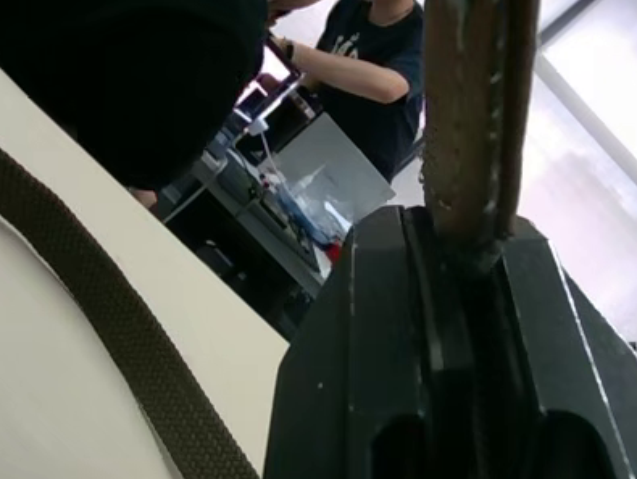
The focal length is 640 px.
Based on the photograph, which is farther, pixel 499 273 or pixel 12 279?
pixel 12 279

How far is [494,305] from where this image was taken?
0.065 metres

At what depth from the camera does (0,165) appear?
1.105 ft

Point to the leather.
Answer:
[476, 47]

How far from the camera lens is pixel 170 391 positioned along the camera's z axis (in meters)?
0.327

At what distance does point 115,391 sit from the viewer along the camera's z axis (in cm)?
31.0

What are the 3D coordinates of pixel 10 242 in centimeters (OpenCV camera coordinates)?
(-14.6, 0.1, 31.8)

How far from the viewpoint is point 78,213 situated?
1.297ft

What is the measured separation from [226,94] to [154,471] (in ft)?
2.151

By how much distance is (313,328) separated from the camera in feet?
0.222

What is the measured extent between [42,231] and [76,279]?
0.030 metres

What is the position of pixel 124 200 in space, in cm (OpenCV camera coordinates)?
(-14.8, -3.0, 50.7)

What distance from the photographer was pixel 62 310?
31.7cm

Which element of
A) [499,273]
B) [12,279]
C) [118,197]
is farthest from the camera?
[118,197]

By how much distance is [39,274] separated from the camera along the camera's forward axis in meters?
0.321

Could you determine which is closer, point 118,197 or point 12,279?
point 12,279
